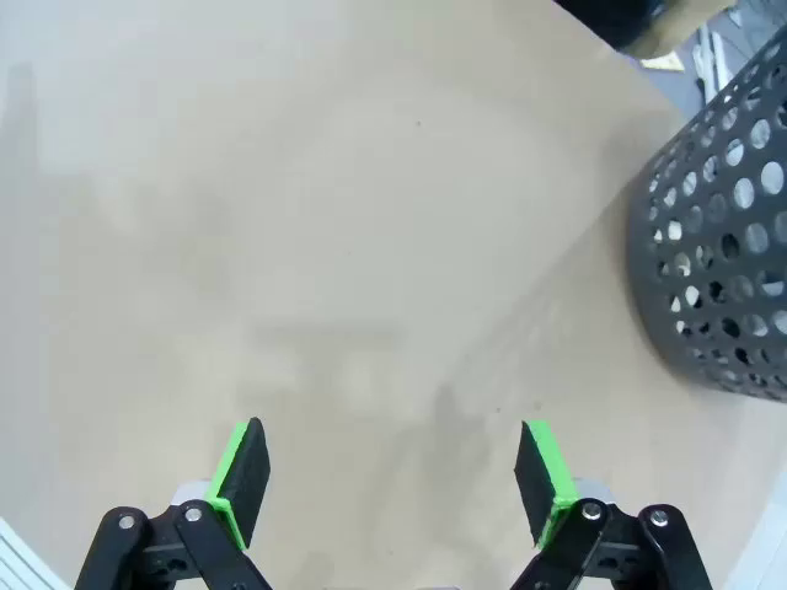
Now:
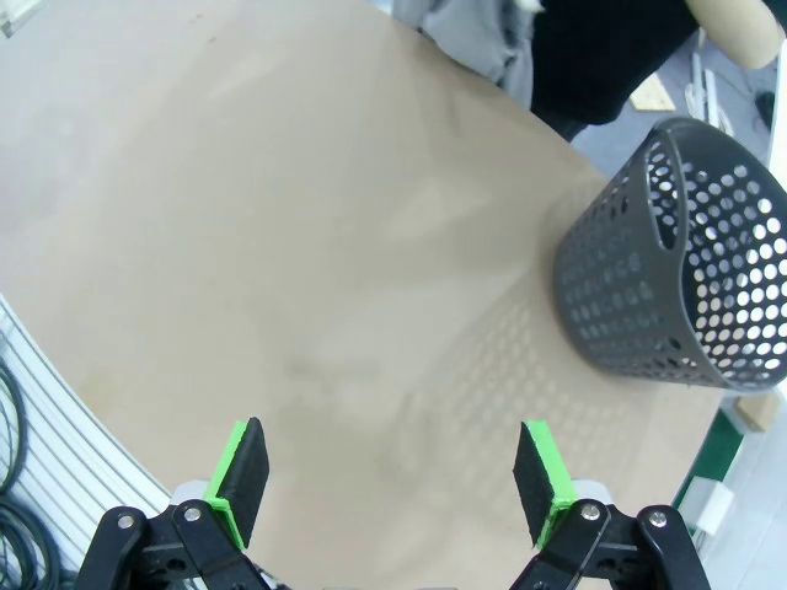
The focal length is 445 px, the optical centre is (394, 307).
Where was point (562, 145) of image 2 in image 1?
[618, 56]
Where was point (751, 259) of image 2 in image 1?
out of view
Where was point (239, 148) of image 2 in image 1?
[137, 49]
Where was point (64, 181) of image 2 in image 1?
out of view
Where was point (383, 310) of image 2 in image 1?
[355, 294]
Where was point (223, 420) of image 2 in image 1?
[100, 483]
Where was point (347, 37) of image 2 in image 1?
out of view
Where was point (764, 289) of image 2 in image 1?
out of view
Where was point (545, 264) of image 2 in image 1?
[613, 220]
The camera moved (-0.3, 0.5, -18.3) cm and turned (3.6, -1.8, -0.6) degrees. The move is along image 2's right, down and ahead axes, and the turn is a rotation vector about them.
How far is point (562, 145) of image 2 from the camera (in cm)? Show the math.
In image 1: (618, 56)
Lens distortion: too large to triangulate
Depth: about 49.2 cm
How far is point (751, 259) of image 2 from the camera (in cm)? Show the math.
In image 1: out of view, so can't triangulate
Depth: about 32.9 cm
